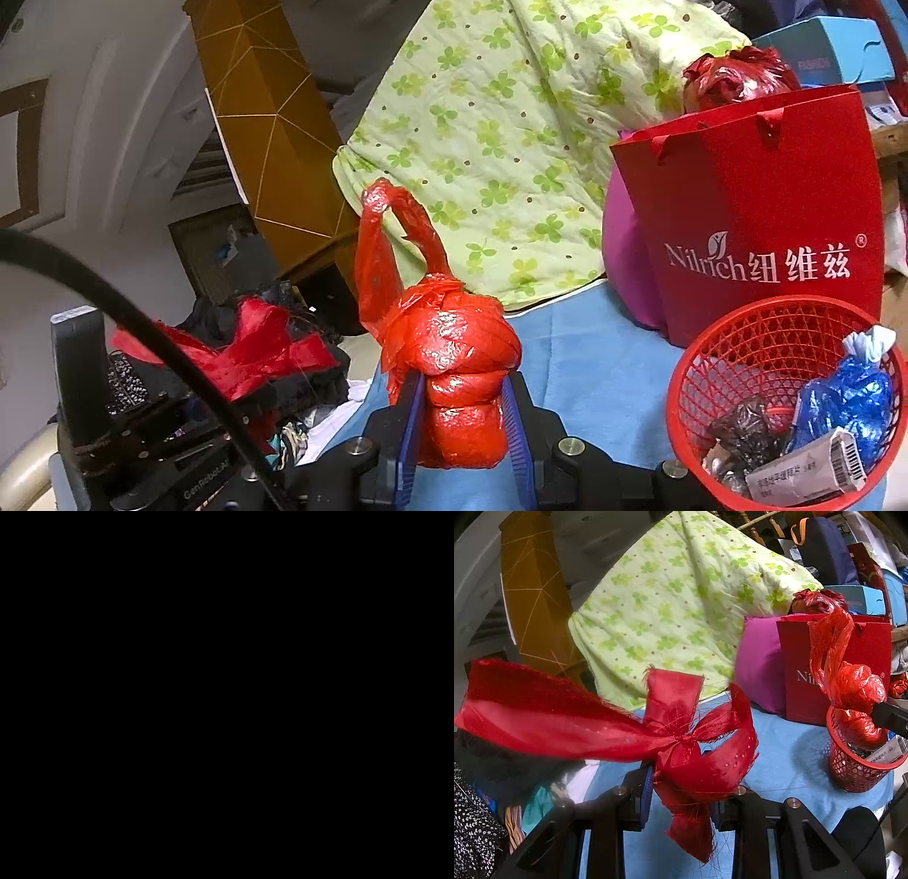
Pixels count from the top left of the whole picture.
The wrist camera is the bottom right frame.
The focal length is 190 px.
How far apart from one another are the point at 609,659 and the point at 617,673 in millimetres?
111

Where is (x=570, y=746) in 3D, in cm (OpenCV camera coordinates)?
(-4.4, 2.0, 6.2)

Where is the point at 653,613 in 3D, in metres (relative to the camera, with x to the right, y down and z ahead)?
(-0.165, -0.524, 1.081)

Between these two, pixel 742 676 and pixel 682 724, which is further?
pixel 742 676

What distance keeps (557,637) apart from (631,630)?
0.484 meters

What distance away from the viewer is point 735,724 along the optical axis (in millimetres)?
118

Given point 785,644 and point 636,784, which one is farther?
point 785,644

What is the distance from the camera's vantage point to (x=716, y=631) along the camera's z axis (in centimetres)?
104.6

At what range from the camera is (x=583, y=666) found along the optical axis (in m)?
1.114

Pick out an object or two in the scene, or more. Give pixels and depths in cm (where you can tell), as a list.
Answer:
- frayed red ribbon bow (677, 739): 10.0 cm
- red plastic bag (852, 688)
- green clover quilt (677, 606): 106.8 cm
- magenta cushion (762, 670): 60.8 cm
- basket (855, 772)

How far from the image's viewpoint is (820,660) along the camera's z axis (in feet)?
0.368

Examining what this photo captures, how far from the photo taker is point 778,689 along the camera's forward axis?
564 mm

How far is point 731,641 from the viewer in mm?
985

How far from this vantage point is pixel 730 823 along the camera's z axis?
63mm

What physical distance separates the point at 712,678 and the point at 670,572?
2.439 ft

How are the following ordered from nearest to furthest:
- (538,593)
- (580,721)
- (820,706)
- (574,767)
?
(580,721) → (820,706) → (574,767) → (538,593)

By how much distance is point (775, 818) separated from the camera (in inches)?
2.32

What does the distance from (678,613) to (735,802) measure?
115.5cm
